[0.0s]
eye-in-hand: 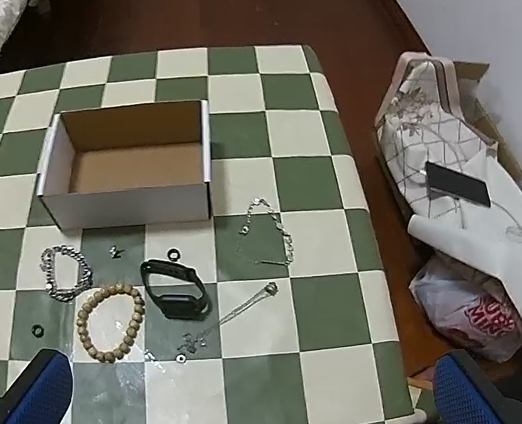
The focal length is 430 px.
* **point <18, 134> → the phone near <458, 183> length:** 31.6 inches
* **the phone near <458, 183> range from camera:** 32.4 inches
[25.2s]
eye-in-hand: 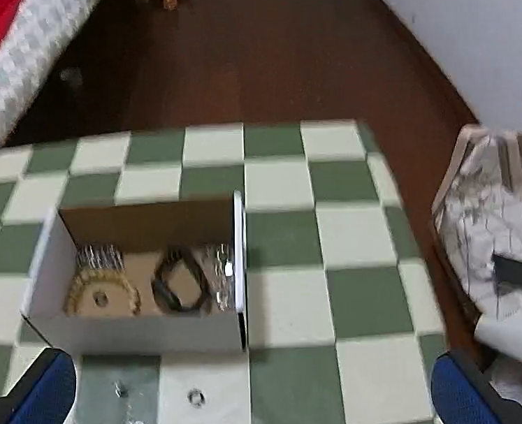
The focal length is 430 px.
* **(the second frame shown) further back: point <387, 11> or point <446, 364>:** point <387, 11>
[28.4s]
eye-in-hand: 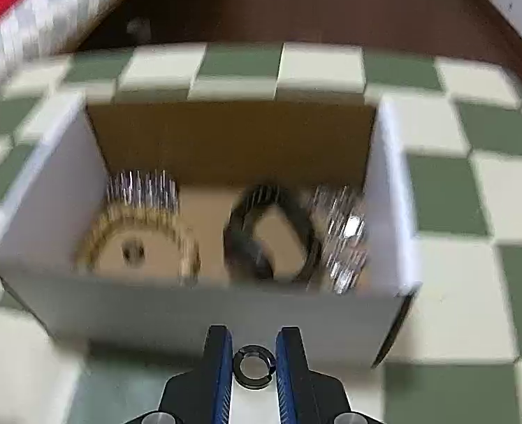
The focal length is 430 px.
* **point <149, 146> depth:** 10.0 inches
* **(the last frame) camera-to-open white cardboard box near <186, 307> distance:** 6.4 inches
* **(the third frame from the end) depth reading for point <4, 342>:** 14.9 inches
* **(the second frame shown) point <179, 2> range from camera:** 82.3 inches
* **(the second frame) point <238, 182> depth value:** 19.3 inches
